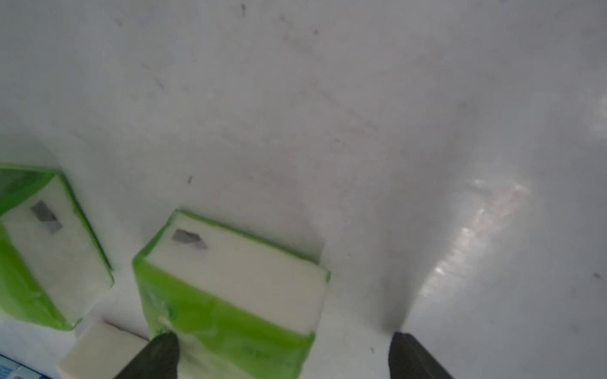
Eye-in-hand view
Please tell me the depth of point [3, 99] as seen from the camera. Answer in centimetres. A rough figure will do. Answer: 8 centimetres
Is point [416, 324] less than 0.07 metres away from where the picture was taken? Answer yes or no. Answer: no
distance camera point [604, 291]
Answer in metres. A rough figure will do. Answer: 0.08 metres
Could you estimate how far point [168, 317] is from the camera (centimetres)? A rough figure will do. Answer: 8 centimetres
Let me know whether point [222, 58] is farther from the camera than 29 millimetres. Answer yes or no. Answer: yes
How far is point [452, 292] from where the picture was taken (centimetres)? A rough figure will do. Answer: 9 centimetres
